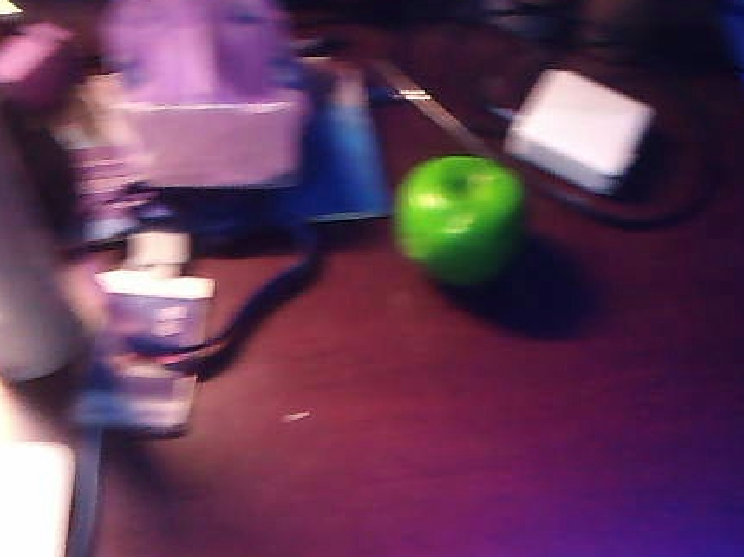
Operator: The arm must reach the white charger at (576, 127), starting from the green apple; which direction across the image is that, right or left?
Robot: right
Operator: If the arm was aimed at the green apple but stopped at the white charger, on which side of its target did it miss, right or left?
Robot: right
